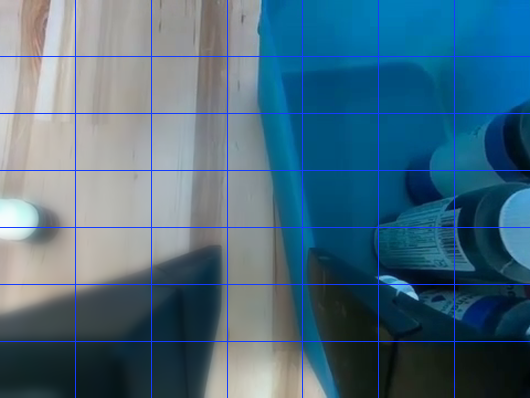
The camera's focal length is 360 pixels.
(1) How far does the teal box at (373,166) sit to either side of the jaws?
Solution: Right by 70mm
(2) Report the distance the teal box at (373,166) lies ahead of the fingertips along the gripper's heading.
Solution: Roughly 104mm
